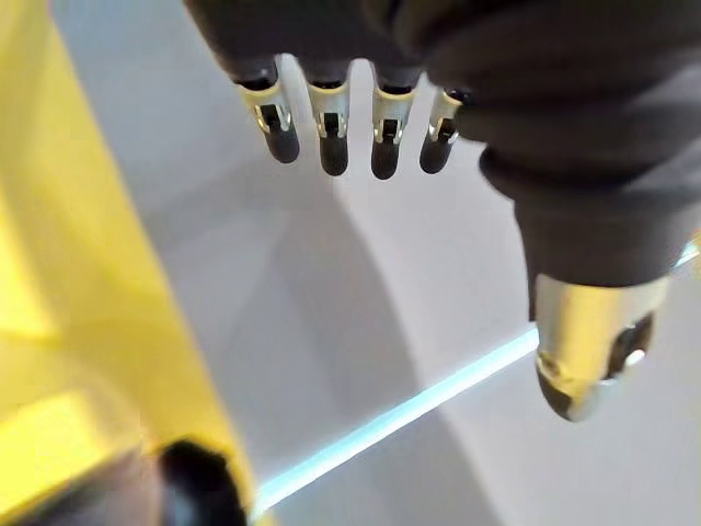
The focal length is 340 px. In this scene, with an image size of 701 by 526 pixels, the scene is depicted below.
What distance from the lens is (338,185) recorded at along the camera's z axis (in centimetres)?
65.0

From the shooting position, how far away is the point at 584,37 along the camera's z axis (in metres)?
0.064

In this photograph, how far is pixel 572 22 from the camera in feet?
0.209

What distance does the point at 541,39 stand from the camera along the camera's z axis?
0.222 feet

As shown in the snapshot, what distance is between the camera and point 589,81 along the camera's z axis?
7.0 cm

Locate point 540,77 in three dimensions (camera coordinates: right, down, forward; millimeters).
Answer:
(36, -40, 67)

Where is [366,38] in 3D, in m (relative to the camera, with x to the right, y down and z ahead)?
(0.002, -0.061, 0.087)

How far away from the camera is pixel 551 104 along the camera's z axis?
75 millimetres

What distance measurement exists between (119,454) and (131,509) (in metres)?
0.031

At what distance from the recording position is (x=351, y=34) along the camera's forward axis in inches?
3.38

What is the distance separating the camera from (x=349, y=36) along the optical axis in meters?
0.086

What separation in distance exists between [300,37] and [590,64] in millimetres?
68

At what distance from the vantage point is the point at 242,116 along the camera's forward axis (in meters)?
0.654

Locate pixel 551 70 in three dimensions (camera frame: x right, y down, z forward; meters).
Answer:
(0.039, -0.043, 0.070)
